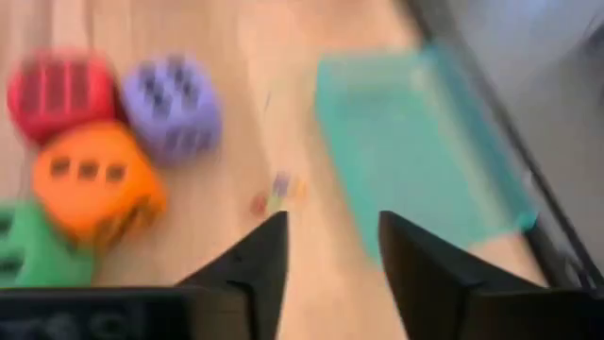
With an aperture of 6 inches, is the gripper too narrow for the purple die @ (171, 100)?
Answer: No
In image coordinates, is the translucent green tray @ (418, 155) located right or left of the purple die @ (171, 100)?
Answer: right
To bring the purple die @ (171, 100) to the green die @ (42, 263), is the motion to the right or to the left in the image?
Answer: left
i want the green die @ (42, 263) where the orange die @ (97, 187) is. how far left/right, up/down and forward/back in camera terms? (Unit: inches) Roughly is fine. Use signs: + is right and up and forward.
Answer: [1, 2, 1]
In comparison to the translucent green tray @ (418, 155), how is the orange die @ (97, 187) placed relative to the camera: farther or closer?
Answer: closer
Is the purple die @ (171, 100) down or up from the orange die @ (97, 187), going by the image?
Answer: up
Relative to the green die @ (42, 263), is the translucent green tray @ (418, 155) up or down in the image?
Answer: up
